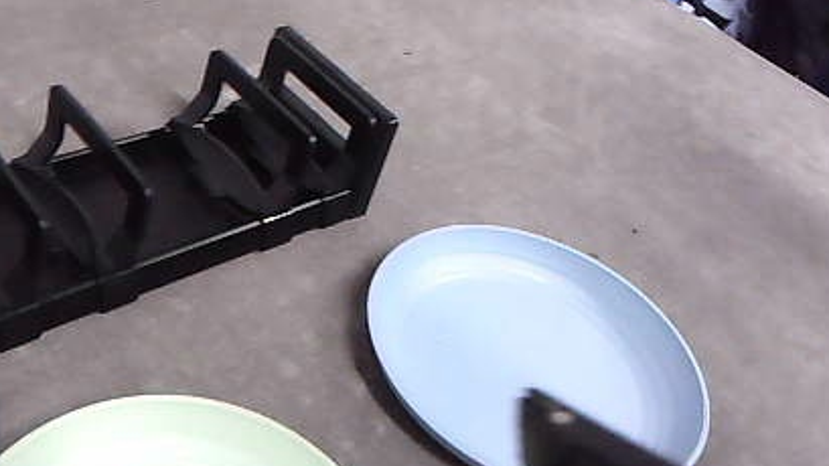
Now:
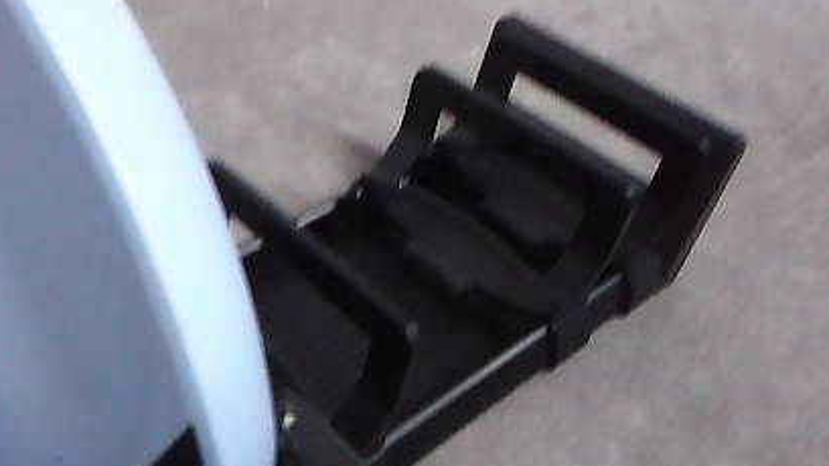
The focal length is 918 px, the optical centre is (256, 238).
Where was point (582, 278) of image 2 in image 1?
[288, 194]
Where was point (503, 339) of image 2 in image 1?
[233, 225]
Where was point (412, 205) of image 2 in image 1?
[199, 141]
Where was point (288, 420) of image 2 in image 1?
on the gripper
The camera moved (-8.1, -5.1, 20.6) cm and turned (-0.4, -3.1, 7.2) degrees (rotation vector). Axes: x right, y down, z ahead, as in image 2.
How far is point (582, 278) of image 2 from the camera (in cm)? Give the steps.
In image 1: (288, 194)
Lens distortion: small
Corrected for the turn = (288, 194) rotated by (0.4, 3.1, -7.2) degrees = (332, 181)
Shift in x = 332 - 582 = -250 px
Pixels from centre = 332 - 256 = 76 px
Depth = (focal length * move right - pixels from centre * move ahead) / shift = (918 * (-8.1) - 76 * 20.6) / (-250) = (-7435.8 - 1565.6) / (-250) = -9001.4 / (-250) = 36.0 cm
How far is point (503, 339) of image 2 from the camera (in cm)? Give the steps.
In image 1: (233, 225)
Lens distortion: small
Corrected for the turn = (233, 225) rotated by (0.4, 3.1, -7.2) degrees = (281, 218)
Shift in x = 281 - 503 = -222 px
Pixels from centre = 281 - 256 = 25 px
Depth = (focal length * move right - pixels from centre * move ahead) / shift = (918 * (-8.1) - 25 * 20.6) / (-222) = (-7435.8 - 515) / (-222) = -7950.8 / (-222) = 35.8 cm
